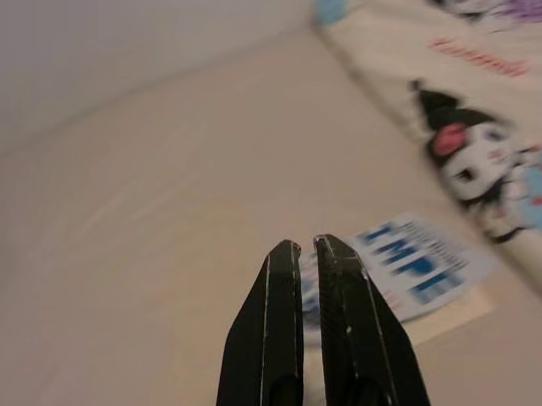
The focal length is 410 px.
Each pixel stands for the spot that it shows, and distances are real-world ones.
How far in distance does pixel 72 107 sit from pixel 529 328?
90.0cm

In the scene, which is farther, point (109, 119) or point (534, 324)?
point (109, 119)

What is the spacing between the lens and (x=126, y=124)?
0.822 metres

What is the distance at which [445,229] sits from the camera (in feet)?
1.629

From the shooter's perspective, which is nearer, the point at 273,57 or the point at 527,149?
the point at 527,149

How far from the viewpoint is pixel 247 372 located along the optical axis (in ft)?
0.220

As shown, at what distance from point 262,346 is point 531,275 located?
1.519 feet

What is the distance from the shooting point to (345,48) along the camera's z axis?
773 mm

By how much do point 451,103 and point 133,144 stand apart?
558 millimetres

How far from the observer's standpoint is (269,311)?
3.06 inches

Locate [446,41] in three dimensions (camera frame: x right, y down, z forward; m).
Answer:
(0.285, -0.264, 0.657)

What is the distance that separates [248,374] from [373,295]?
0.093 feet

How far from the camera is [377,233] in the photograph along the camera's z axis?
511 mm

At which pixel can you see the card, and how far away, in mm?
(415,261), 477 mm

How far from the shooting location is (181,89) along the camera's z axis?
0.845 m

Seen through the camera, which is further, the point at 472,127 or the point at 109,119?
the point at 109,119

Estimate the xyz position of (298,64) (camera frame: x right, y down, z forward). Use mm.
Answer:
(54, -274, 806)

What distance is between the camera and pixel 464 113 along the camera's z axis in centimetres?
53.5
